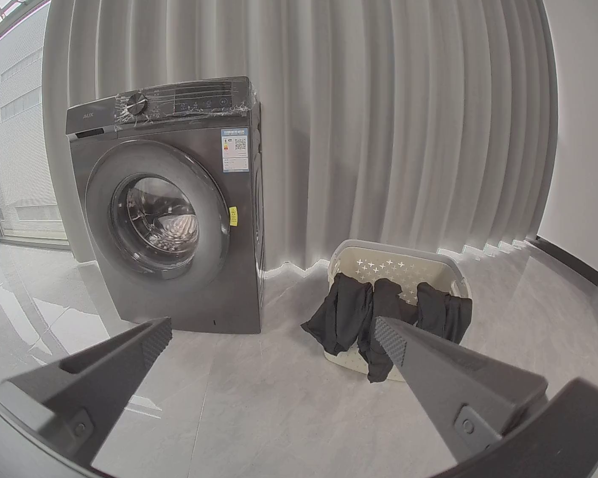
Is the separation between the surface at (349, 243) and the camera under 400 mm?
No.

How far away from the viewer does the surface at (228, 169) sit? Answer in a sentence.
As far as I can tell, the surface at (228, 169) is 521 mm from the camera.

What is the distance between the surface at (228, 169) and the surface at (349, 243), measured point to point? Reply in plain English.
Straight-line distance, the surface at (228, 169) to the surface at (349, 243): 464 mm.

Check whether the distance from the camera to the surface at (174, 105) exceeds 300 mm.
Yes.

